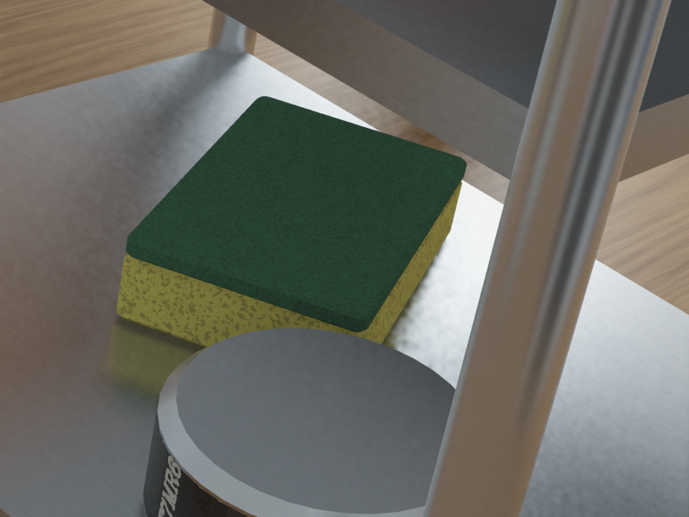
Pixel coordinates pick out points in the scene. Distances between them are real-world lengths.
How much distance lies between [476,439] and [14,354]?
0.22m

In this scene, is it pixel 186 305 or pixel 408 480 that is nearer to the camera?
pixel 408 480

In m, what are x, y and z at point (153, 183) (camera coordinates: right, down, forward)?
(-0.063, -0.025, 0.639)

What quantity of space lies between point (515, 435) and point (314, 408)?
13.8 cm

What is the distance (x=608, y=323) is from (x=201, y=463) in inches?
7.80

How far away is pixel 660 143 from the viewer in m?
0.36

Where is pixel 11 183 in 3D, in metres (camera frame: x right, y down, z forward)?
(-0.106, -0.024, 0.622)

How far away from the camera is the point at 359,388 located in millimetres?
496

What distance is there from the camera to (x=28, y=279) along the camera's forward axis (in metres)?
0.58

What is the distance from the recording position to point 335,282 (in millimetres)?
553

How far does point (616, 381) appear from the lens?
588mm

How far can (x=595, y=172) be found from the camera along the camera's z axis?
0.33 metres

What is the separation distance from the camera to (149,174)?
0.64 m

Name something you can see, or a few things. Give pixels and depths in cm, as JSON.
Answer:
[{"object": "sponge", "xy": [291, 230], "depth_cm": 57.3}]

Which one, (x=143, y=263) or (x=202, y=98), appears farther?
(x=202, y=98)

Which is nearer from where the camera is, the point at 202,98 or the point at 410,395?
the point at 410,395

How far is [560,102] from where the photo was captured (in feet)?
1.05

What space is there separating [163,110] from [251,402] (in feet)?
0.74
